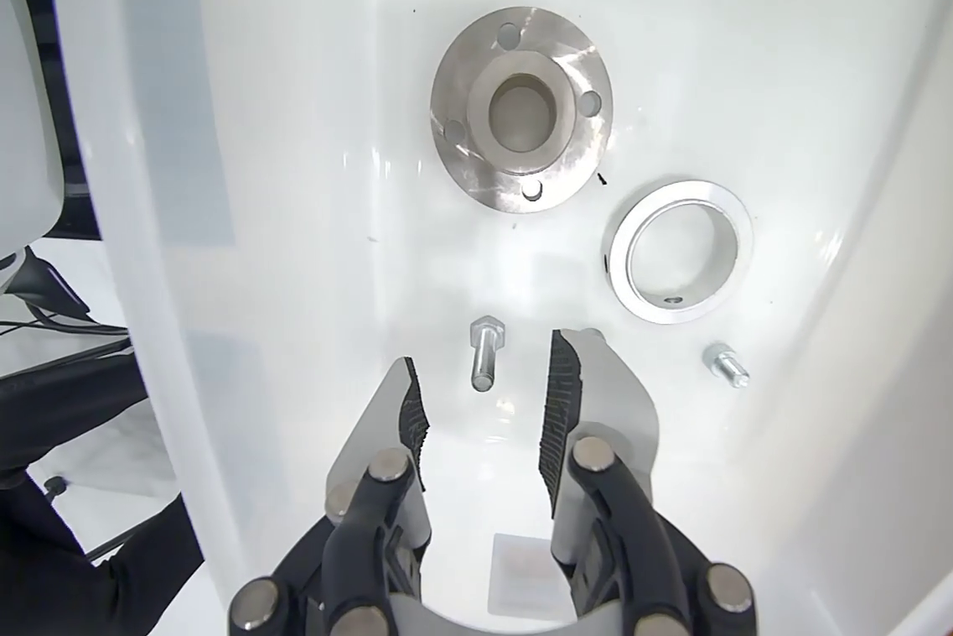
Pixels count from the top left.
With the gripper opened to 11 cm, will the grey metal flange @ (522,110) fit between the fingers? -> yes
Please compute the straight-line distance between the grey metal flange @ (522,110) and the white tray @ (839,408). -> Around 18.8 cm, point to point.
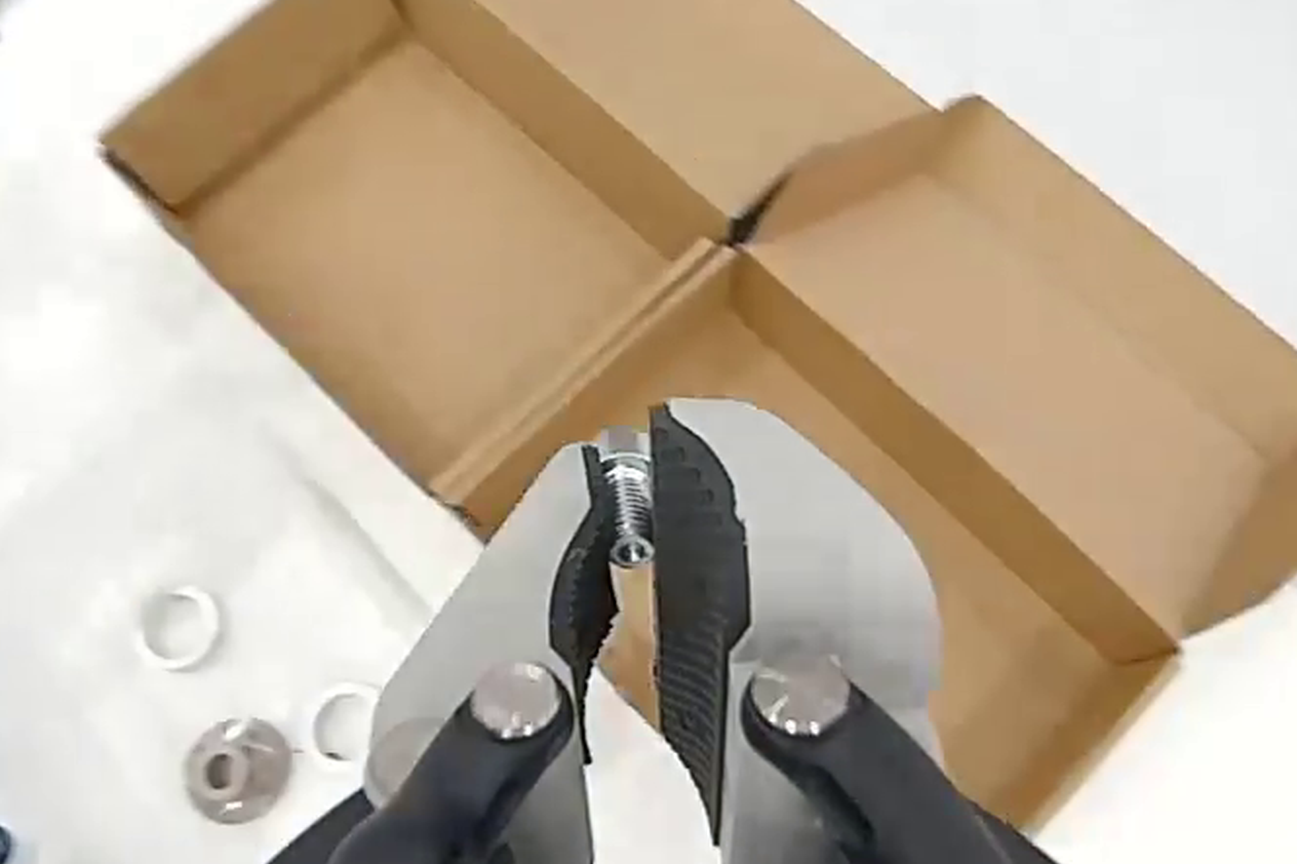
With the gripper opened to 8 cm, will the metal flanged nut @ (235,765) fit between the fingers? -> yes
